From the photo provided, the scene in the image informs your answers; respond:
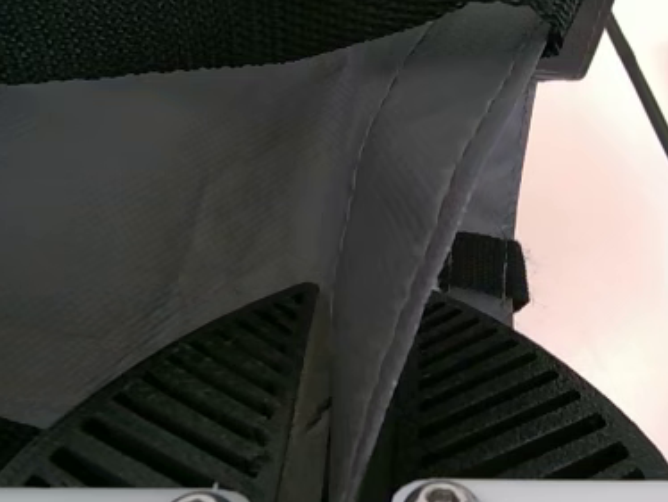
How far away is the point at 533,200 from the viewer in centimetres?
45.7

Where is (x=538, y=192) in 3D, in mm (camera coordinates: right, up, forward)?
(139, 40, 461)

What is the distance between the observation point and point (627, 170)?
502 millimetres

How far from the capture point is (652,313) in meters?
0.470

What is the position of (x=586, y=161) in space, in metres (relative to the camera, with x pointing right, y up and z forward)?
(0.183, 0.065, 0.487)

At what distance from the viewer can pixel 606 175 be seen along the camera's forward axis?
0.491 meters

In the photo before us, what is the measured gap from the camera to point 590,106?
19.91 inches

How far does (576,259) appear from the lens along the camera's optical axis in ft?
1.496

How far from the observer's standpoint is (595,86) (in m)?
0.514

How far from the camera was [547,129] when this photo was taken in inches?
18.94

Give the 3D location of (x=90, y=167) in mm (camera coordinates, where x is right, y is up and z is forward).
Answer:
(-72, 25, 216)

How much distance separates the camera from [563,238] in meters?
0.457
